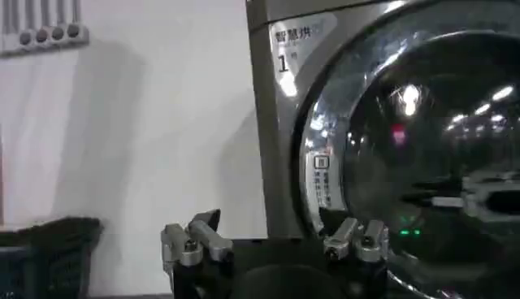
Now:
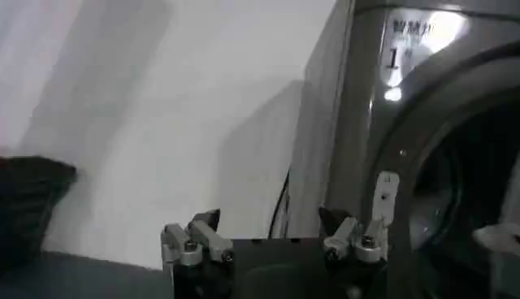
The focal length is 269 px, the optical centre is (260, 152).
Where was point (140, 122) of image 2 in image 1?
[142, 165]
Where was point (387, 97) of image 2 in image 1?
[286, 94]
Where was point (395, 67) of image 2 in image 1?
[286, 69]
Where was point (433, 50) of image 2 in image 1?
[313, 47]
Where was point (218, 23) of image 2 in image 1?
[186, 61]
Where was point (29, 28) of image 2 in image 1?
[39, 113]
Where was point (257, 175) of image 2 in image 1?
[254, 185]
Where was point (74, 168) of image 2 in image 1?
[98, 219]
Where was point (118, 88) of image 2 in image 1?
[117, 141]
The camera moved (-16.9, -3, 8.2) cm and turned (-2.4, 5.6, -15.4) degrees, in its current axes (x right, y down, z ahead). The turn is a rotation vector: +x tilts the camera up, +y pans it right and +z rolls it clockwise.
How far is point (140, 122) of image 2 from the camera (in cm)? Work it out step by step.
Same point in image 1: (142, 165)
Lens distortion: small
With the camera's turn undone = (142, 165) rotated by (2.4, -5.6, 15.4) degrees = (112, 117)
Parallax in x = 112 - 140 = -28 px
Pixels from centre = 112 - 260 = -148 px
Depth = (focal length * move right - pixels from centre * move ahead) / parallax = (269 * (-16.9) - (-148) * 8.2) / (-28) = (-4546.1 - (-1213.6)) / (-28) = -3332.5 / (-28) = 119.0 cm
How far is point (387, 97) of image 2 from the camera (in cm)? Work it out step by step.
Same point in image 1: (286, 94)
Lens distortion: small
With the camera's turn undone = (286, 94) rotated by (2.4, -5.6, 15.4) degrees = (276, 88)
Parallax in x = 276 - 387 = -111 px
Pixels from centre = 276 - 260 = 16 px
Depth = (focal length * move right - pixels from centre * move ahead) / parallax = (269 * (-16.9) - 16 * 8.2) / (-111) = (-4546.1 - 131.2) / (-111) = -4677.3 / (-111) = 42.1 cm
